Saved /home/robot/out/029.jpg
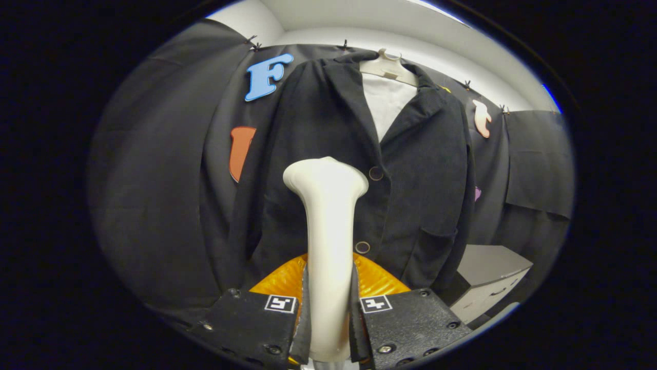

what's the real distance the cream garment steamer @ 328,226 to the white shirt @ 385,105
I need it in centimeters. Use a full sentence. The straight-line distance between the cream garment steamer @ 328,226 and the white shirt @ 385,105 is 25.1 cm.
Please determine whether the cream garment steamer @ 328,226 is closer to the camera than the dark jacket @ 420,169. yep
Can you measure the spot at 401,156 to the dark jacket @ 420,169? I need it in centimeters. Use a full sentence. Measured in 3D, the distance from the spot at 401,156 to the dark jacket @ 420,169 is 3.9 cm.
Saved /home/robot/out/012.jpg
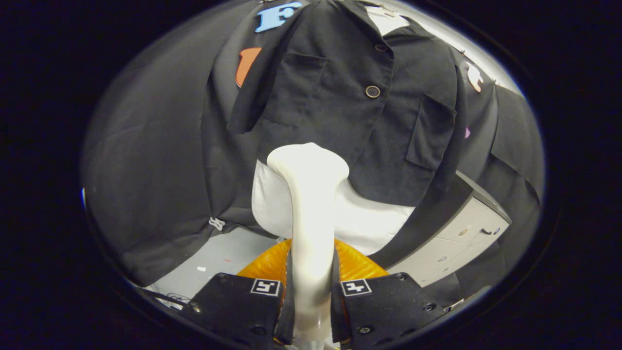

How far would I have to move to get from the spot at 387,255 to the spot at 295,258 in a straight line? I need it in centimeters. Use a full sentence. Measured in 3D, the distance from the spot at 387,255 to the spot at 295,258 is 46.7 cm.
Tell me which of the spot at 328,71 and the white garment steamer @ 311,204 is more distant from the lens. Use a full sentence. Ranking the spot at 328,71 and the white garment steamer @ 311,204 by depth, the farther comes out as the spot at 328,71.
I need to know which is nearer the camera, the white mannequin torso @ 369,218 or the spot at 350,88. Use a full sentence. Checking the white mannequin torso @ 369,218 against the spot at 350,88, the one with less depth is the spot at 350,88.
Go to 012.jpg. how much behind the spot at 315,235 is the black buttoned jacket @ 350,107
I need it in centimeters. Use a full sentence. How much farther the black buttoned jacket @ 350,107 is than the spot at 315,235 from the camera: 10.0 cm.
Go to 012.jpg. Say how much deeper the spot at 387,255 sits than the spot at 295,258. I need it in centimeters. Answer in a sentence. The distance from the camera to the spot at 387,255 minus the distance to the spot at 295,258 comes out to 31.7 cm.
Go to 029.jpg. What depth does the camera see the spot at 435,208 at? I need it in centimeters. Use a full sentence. The distance from the camera to the spot at 435,208 is 23.3 cm.
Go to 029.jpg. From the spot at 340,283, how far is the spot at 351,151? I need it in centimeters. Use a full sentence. The Euclidean distance from the spot at 340,283 to the spot at 351,151 measures 19.3 cm.
